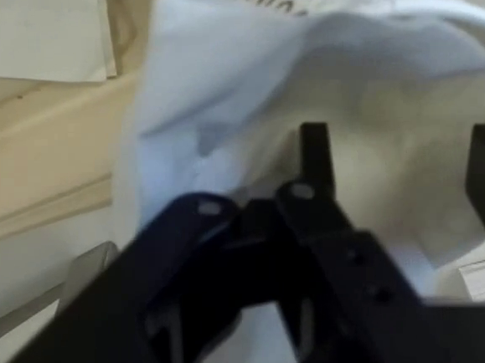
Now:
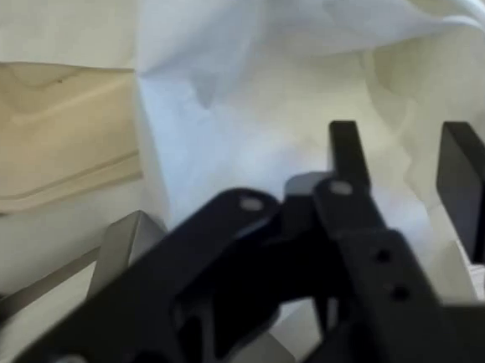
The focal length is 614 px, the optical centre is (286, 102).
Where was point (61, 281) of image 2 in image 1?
[21, 321]
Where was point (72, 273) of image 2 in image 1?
[33, 312]
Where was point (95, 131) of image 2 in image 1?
[56, 155]
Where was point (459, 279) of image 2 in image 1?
hidden
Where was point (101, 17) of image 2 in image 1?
[62, 26]
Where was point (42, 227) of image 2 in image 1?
[2, 261]
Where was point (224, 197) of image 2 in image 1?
on the gripper
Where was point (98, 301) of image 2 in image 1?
on the gripper
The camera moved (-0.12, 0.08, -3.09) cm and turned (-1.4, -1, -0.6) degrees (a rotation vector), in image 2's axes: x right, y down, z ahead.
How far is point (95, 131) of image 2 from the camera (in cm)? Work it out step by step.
Same point in image 1: (56, 155)
Lens distortion: small
With the camera's turn undone = (56, 155) rotated by (1.4, 1, 0.6) degrees = (68, 137)
Shift in x = 68 - 95 = -27 px
Pixels from centre = 68 - 286 = -218 px
Depth = (focal length * move right - pixels from centre * move ahead) / shift = (614 * (-0.12) - (-218) * (-3.09)) / (-27) = (-73.68 - 673.62) / (-27) = -747.3 / (-27) = 27.7 cm
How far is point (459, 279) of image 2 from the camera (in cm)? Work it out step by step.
Same point in image 1: hidden, so can't triangulate
Estimated depth: about 34.4 cm
